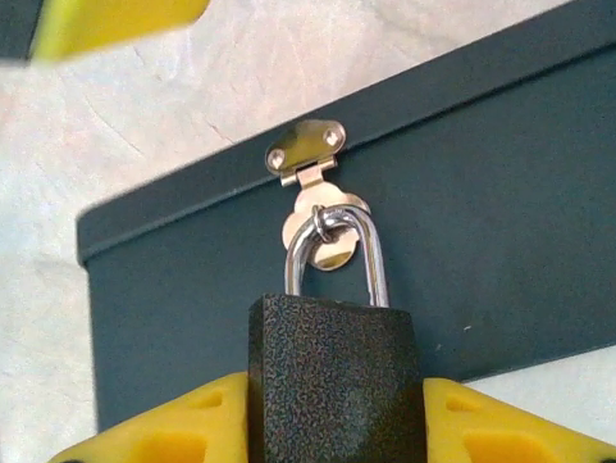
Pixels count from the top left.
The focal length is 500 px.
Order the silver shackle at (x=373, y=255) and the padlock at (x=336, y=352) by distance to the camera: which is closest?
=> That would be the padlock.
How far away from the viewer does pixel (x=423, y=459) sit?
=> I'd estimate 3.2 in.
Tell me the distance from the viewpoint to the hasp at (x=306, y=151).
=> Maybe 5.0 in.
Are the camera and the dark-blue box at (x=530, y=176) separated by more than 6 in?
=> no
